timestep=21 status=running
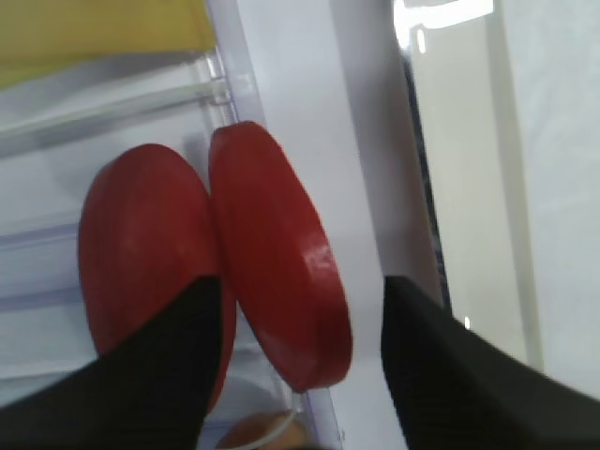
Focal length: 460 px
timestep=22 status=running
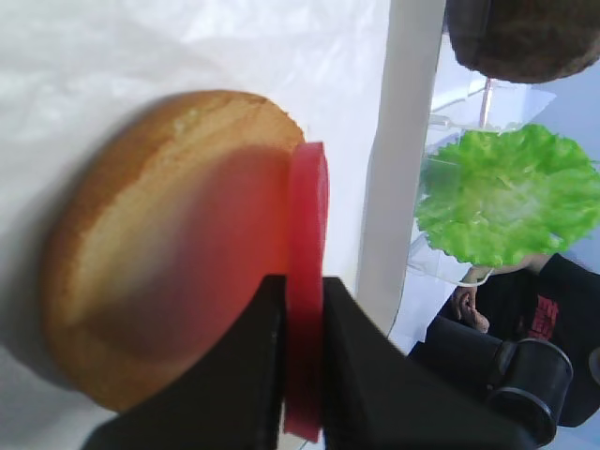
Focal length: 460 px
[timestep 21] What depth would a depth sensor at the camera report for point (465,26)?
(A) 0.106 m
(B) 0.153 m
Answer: (B)
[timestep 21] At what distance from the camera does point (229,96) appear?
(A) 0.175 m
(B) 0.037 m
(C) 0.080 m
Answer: (A)
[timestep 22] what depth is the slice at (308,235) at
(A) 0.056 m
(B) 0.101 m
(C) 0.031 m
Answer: (B)
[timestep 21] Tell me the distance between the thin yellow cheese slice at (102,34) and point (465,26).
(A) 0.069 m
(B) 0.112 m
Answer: (B)
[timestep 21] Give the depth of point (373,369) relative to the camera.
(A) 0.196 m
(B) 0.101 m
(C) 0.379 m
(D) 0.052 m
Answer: (A)
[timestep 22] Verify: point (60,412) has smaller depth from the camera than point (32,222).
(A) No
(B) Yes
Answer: (A)
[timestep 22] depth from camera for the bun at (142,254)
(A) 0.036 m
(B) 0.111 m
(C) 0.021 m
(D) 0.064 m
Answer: (B)
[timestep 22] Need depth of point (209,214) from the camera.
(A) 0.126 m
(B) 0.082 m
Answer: (A)
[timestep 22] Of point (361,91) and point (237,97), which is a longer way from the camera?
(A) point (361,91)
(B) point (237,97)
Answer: (A)
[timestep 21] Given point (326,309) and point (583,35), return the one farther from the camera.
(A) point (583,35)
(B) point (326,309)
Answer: (A)
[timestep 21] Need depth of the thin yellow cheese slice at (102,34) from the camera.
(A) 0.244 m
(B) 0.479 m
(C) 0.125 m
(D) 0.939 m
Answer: (C)
